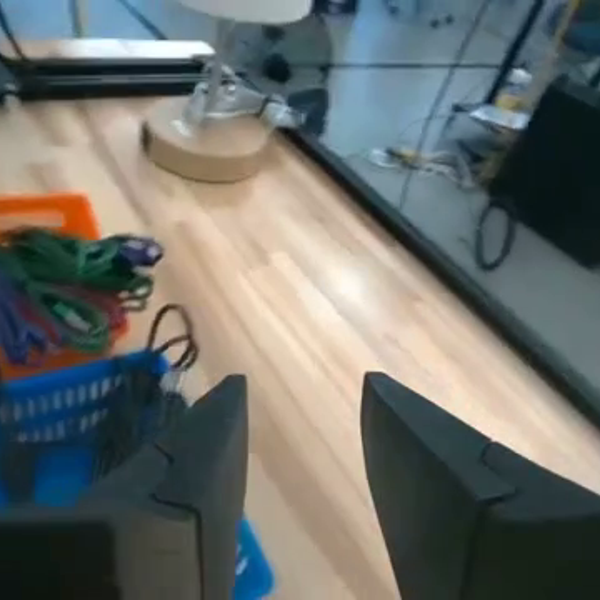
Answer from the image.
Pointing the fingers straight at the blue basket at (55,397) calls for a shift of 125 mm left and 102 mm down.
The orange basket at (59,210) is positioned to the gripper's left.
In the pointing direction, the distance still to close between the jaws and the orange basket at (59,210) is 319 mm.
